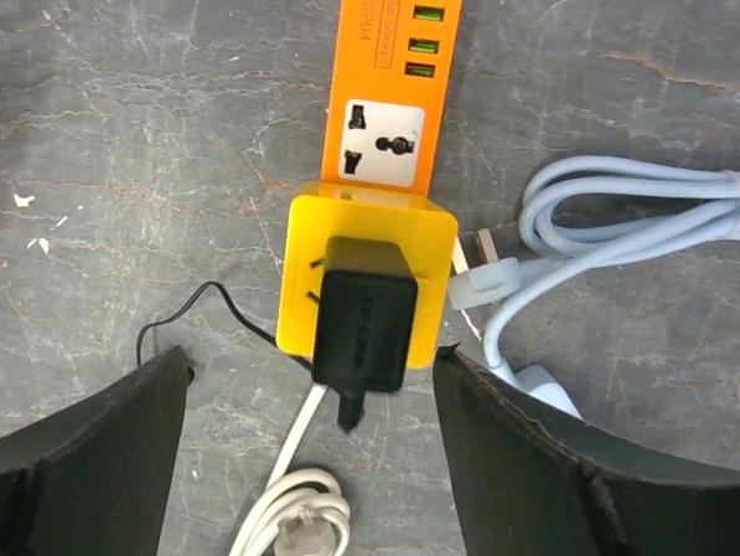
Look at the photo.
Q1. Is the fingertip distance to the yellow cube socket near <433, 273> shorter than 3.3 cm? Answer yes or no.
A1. no

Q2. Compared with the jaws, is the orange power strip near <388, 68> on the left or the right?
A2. right

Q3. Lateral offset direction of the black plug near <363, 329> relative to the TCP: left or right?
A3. right

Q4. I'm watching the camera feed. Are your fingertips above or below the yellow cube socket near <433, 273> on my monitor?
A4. below

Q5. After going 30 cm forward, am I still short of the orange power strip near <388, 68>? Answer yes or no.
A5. no

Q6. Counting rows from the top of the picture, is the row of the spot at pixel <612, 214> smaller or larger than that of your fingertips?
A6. smaller

